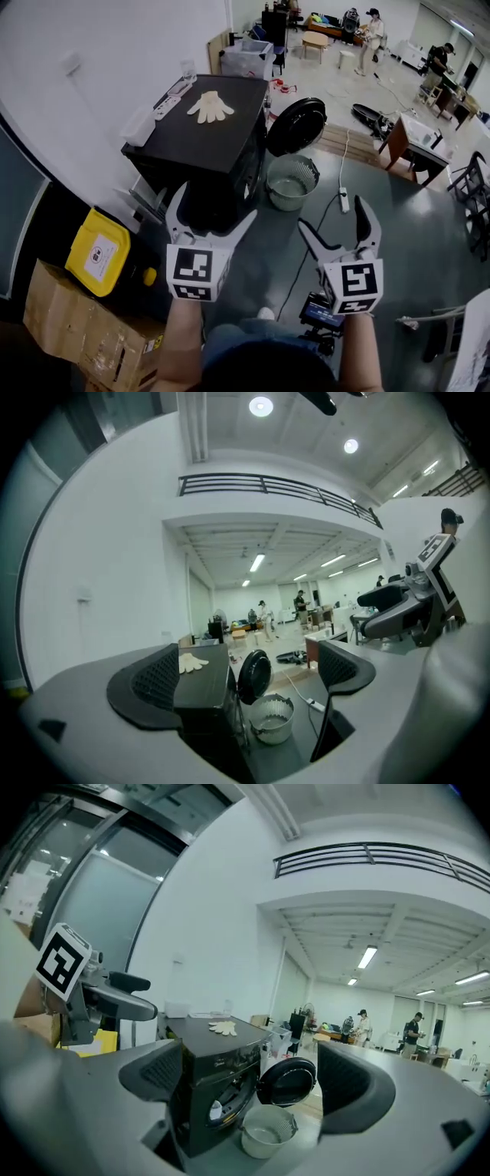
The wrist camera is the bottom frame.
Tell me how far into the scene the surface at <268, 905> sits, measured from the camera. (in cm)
169.2 centimetres from the camera.
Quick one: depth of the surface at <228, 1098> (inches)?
Maybe 25.8 inches.
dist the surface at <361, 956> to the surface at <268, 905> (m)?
Roughly 2.794 metres.
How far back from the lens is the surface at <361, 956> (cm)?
It's roughly 246.1 centimetres from the lens.
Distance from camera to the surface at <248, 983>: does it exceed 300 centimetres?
no
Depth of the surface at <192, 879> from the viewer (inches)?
I'd estimate 37.4 inches.
